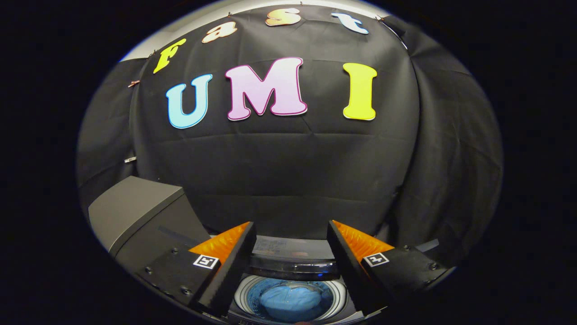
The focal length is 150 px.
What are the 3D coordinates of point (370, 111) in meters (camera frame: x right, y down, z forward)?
(0.348, -0.290, 0.547)

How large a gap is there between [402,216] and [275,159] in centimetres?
84.5

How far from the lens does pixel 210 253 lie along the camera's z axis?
3.16 inches

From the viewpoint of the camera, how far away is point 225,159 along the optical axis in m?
0.68

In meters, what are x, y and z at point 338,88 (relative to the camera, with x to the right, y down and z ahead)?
(0.197, -0.388, 0.518)

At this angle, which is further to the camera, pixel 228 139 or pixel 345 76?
pixel 228 139

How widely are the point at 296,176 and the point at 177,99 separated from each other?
83.5 cm

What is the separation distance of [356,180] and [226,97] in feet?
2.53

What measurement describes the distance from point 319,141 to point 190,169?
718mm

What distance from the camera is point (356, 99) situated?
1.738ft

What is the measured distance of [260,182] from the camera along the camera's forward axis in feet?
2.34

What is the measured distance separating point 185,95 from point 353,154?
3.073 feet

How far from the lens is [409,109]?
507 mm

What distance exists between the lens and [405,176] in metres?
0.66

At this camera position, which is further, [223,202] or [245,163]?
[223,202]

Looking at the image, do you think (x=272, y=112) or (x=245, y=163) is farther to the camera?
(x=245, y=163)

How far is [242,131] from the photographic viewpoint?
0.62 m

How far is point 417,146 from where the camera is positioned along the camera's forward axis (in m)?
0.57

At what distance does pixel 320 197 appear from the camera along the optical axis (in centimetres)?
72.9

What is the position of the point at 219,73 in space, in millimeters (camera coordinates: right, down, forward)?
(-350, -527, 502)

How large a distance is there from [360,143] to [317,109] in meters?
0.26
